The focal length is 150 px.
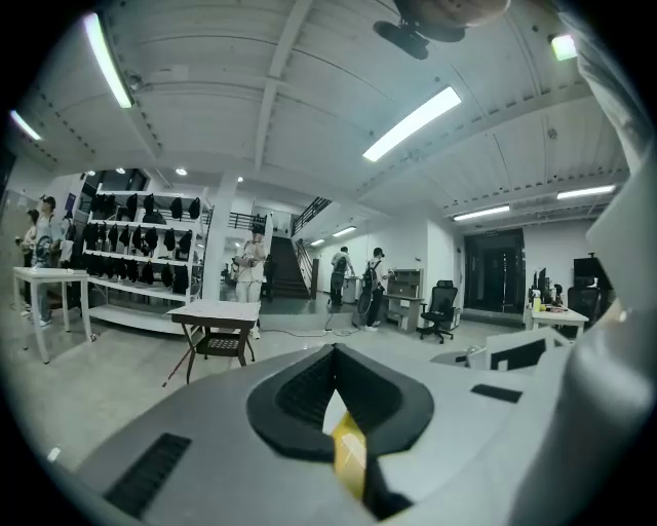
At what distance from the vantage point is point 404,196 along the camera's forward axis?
287.2cm

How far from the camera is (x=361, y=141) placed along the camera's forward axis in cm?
169.8

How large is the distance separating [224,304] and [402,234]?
3.458 m

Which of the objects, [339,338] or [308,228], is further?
[308,228]

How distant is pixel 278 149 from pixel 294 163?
38.2cm

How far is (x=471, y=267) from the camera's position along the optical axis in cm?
375.1

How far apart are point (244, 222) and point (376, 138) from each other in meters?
6.516

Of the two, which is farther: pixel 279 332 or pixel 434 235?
pixel 434 235

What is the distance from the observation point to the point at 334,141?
1.751 meters

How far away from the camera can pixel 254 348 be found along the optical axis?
5.579 feet

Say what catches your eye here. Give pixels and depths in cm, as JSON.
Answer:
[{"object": "small table", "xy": [218, 317], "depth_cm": 89.4}]

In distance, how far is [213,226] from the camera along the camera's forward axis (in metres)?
1.940

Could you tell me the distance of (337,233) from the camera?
4.738 metres

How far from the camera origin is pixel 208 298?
73.93 inches

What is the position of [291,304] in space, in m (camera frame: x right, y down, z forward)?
(-0.874, 0.899, 3.375)

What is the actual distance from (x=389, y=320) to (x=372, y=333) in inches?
34.46

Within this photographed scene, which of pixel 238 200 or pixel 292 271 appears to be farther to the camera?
pixel 238 200

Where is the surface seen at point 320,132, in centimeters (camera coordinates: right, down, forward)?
(-11.4, -168.5, 160.6)
